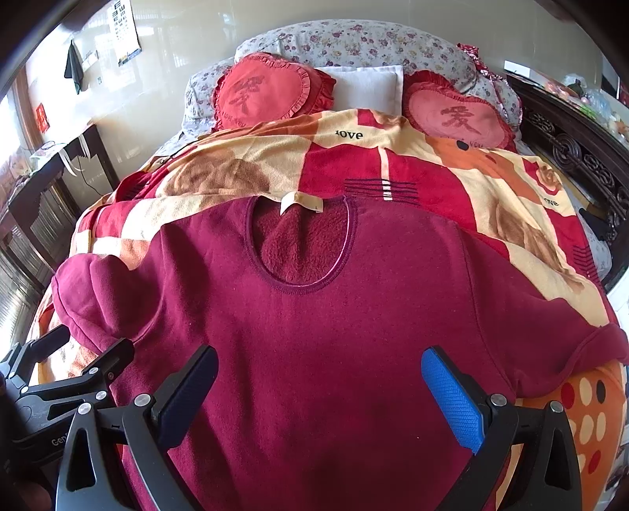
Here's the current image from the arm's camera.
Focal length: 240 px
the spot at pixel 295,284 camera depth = 216 mm.
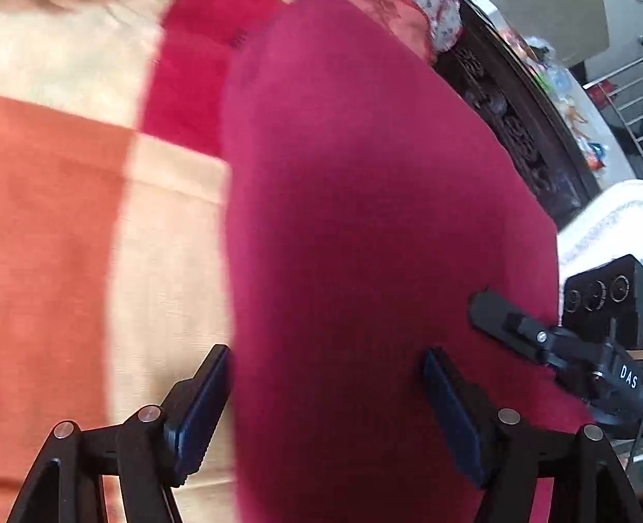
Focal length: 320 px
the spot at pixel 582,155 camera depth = 699 mm.
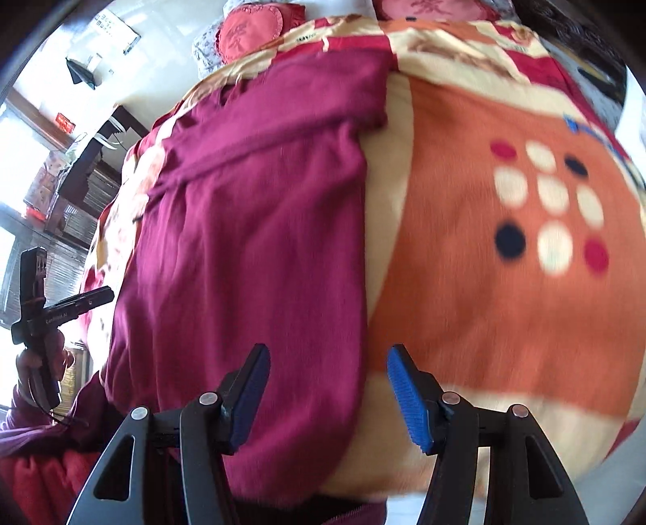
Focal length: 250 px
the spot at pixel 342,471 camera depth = 134 mm.
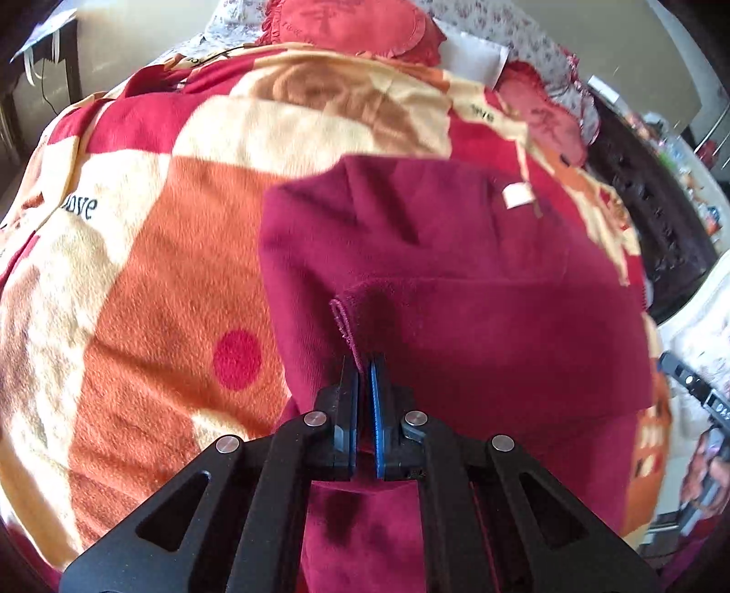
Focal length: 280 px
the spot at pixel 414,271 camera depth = 146 mm.
